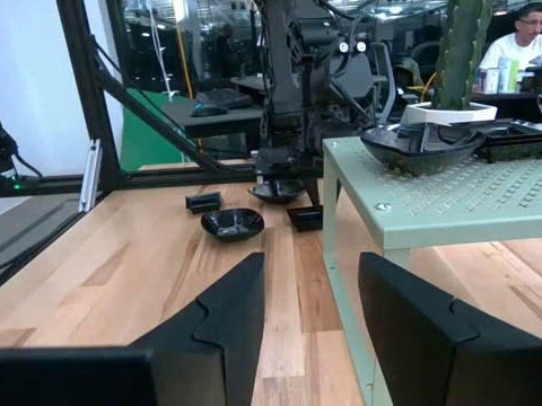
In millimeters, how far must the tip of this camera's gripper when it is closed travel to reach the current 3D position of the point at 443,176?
187

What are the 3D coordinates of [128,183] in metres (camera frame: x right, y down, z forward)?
(-0.295, -0.041, 0.767)

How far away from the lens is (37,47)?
9.062 ft

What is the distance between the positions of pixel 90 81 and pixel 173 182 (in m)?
0.237

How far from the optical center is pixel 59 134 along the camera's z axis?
2.958m

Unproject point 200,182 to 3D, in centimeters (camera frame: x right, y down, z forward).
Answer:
(-14.4, -4.3, 76.2)

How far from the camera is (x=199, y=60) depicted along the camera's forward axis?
135.06 inches

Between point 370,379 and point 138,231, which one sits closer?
point 370,379

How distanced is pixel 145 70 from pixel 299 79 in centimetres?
337.1

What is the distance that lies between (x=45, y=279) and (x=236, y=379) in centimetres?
47.7

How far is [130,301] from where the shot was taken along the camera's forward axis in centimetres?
40.0

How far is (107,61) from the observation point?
708 mm

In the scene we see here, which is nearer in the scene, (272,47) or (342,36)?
(342,36)

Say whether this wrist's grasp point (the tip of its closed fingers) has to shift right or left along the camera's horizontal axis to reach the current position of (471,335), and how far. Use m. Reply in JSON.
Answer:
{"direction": "right", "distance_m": 0.020}

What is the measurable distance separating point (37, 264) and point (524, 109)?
108.32 inches

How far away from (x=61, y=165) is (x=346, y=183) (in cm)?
324.8

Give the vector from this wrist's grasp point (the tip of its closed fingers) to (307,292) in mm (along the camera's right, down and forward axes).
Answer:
(27, 77, 285)

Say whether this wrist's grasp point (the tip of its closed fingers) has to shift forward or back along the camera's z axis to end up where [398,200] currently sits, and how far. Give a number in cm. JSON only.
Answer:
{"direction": "forward", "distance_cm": 11.5}

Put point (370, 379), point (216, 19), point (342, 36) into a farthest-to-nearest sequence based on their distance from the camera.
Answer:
point (216, 19) → point (342, 36) → point (370, 379)

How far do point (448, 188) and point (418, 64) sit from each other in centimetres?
317.4

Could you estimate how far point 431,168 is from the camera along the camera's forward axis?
0.256 m

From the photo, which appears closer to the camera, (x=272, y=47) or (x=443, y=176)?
(x=443, y=176)

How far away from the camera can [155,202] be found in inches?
26.74

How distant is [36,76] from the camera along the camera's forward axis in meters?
2.765

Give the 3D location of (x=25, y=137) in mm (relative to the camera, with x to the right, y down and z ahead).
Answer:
(-1801, -485, 2716)

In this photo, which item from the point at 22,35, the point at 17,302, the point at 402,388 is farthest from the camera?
the point at 22,35

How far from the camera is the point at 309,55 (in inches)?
20.32
